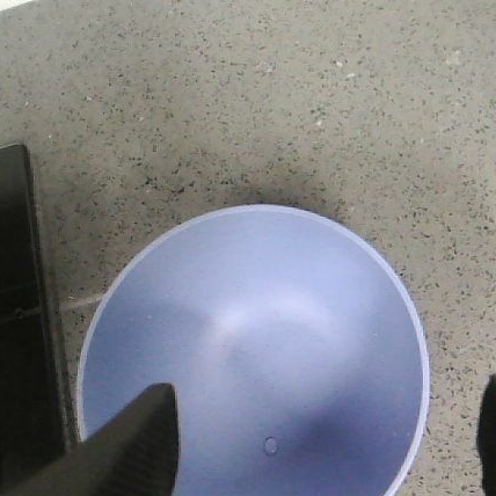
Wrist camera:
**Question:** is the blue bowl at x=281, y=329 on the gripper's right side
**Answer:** No

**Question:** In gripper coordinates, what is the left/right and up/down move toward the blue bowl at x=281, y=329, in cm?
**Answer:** left 2.7, then down 6.9

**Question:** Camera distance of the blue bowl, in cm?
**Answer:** 30.6

